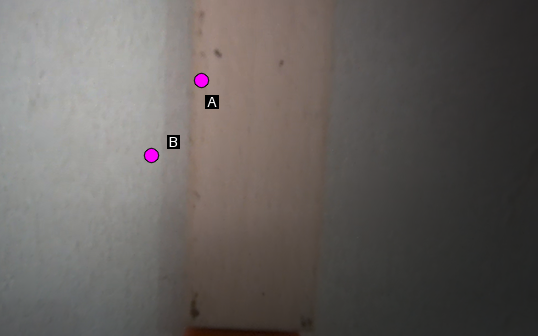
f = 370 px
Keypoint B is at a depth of 0.093 meters.
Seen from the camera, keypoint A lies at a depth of 0.083 meters.
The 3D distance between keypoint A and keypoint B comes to 0.024 meters.
